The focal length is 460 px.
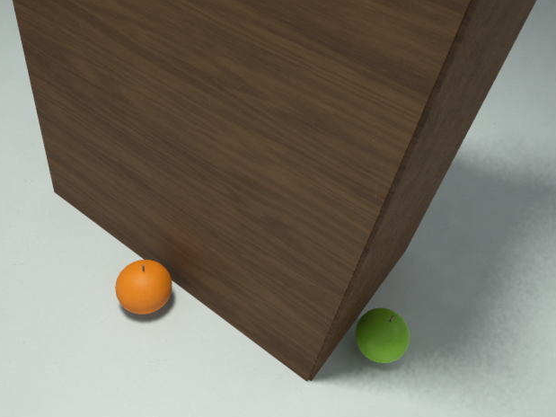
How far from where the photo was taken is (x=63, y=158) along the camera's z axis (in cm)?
58.9

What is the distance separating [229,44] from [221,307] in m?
0.311

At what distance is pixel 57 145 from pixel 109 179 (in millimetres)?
95

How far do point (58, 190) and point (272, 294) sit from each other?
36.3 centimetres

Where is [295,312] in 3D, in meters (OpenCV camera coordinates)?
(0.018, 0.103, 0.456)

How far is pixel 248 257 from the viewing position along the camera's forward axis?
45.8 centimetres

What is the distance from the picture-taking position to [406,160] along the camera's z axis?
0.993 ft

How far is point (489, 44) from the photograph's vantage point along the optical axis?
332 millimetres

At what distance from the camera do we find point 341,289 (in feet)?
1.310

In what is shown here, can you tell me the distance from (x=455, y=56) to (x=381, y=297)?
0.415 metres

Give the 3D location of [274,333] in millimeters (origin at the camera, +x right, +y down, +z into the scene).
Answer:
(-4, 136, 500)

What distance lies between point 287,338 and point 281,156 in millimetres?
218

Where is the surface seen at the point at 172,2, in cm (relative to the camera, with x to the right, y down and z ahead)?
(-8.0, -15.6, 35.3)

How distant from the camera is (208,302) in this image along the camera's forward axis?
551 millimetres

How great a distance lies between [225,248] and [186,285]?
11.9 cm

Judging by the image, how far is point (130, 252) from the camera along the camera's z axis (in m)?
0.601

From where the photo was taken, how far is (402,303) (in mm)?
611

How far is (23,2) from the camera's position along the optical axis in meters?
0.470
